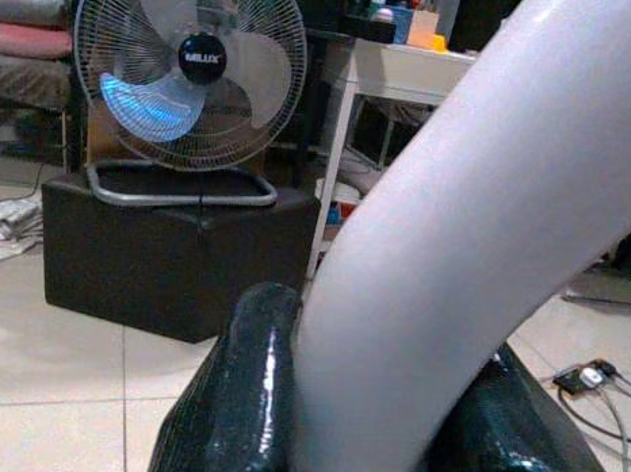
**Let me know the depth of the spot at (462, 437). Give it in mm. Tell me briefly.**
It's about 63 millimeters away.

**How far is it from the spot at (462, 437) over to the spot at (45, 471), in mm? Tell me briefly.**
Best guess: 937 millimeters.

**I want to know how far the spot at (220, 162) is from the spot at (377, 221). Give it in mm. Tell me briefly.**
Best guess: 1092 millimeters.

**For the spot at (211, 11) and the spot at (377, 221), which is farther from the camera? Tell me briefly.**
Farther: the spot at (211, 11)

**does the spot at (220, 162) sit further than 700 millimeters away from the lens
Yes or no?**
Yes

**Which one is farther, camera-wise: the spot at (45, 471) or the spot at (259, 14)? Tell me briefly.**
The spot at (259, 14) is the more distant one.

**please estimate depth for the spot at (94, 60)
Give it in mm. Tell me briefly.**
996 millimeters, roughly.

